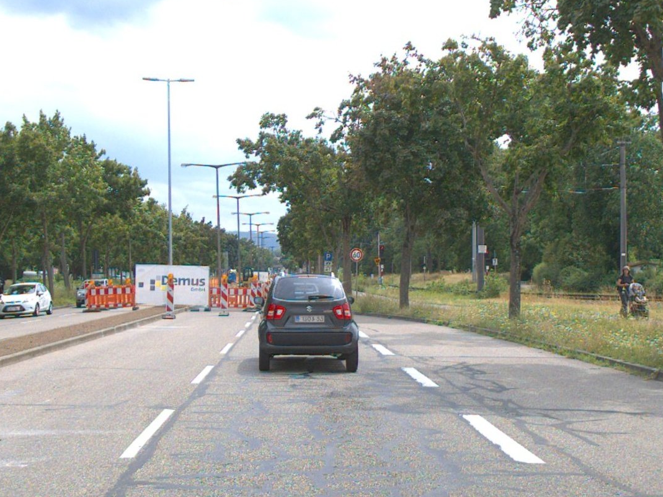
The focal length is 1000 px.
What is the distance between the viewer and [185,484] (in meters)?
7.47

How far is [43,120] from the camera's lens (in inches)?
2363

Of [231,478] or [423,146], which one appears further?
[423,146]

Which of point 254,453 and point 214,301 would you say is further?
point 214,301

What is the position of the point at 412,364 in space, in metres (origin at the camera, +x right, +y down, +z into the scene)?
(1.44, 1.98, 17.86)

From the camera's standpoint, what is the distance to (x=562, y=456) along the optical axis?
8813mm

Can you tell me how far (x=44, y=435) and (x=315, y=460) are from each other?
2.88 m

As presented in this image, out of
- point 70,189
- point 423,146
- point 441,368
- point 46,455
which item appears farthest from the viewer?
point 70,189

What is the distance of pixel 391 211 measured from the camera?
46261 millimetres

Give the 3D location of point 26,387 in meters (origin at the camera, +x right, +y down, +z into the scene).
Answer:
(-4.23, 1.84, 13.85)

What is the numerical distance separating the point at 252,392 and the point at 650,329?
11122 millimetres

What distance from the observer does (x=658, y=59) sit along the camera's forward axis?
16689 mm

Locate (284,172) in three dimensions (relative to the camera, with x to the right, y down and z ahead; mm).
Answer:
(-2361, -3646, 50483)

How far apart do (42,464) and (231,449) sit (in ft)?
5.43

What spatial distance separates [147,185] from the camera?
70.6 m

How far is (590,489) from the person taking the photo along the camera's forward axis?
743 centimetres

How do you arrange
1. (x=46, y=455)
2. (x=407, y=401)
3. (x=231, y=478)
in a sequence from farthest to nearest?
(x=407, y=401)
(x=46, y=455)
(x=231, y=478)

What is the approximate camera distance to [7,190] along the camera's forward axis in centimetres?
4836

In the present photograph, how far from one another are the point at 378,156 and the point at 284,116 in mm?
15646

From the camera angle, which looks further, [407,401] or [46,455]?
[407,401]

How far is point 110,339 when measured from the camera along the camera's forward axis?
25080 mm

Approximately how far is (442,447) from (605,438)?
1.77 meters

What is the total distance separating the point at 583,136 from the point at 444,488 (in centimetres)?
2170
